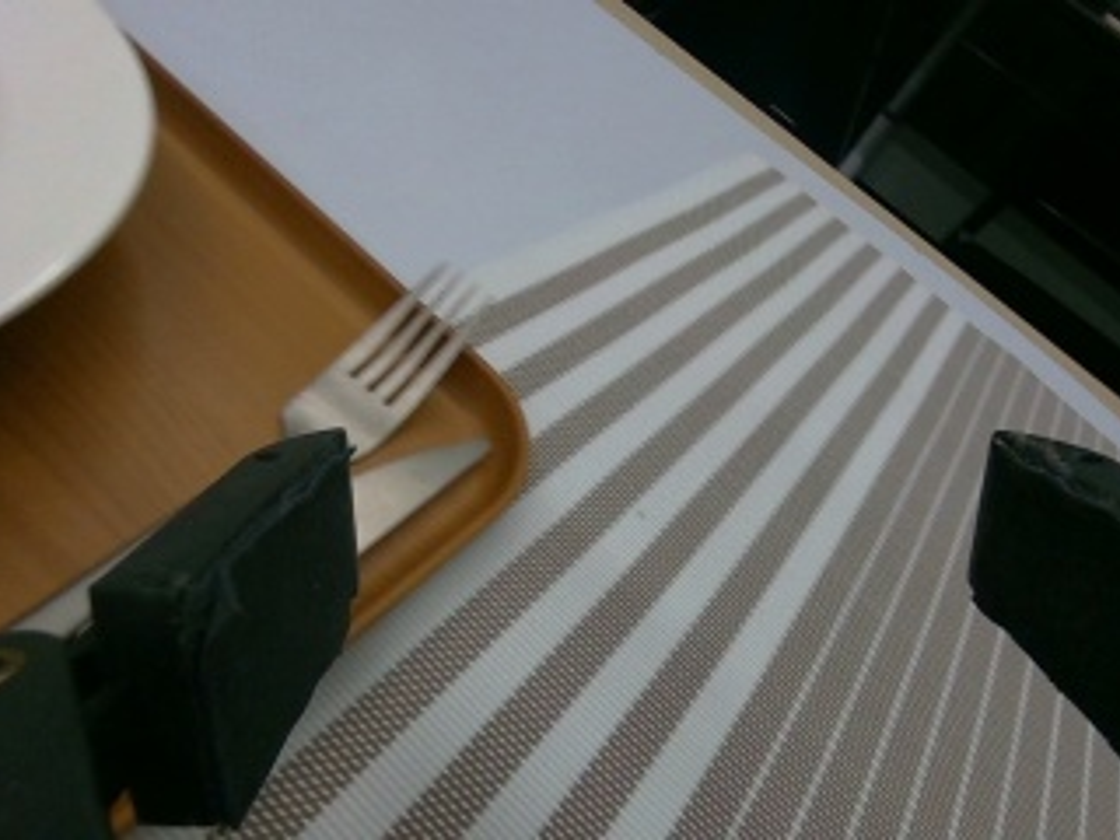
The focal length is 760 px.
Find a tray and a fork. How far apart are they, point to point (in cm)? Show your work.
Tray: at (50, 439), depth ≈ 15.7 cm
Fork: at (365, 393), depth ≈ 19.5 cm
Offset across the image ≈ 5.6 cm
Depth offset = 19.5 - 15.7 = 3.8 cm
Total distance = √(offset across the image² + depth offset²) = √(5.6² + 3.8²) = 6.8 cm
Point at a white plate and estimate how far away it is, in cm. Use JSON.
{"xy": [1, 89], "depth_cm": 17.4}
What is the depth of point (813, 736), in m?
0.198
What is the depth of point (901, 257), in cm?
42.7
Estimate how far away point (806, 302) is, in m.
0.345
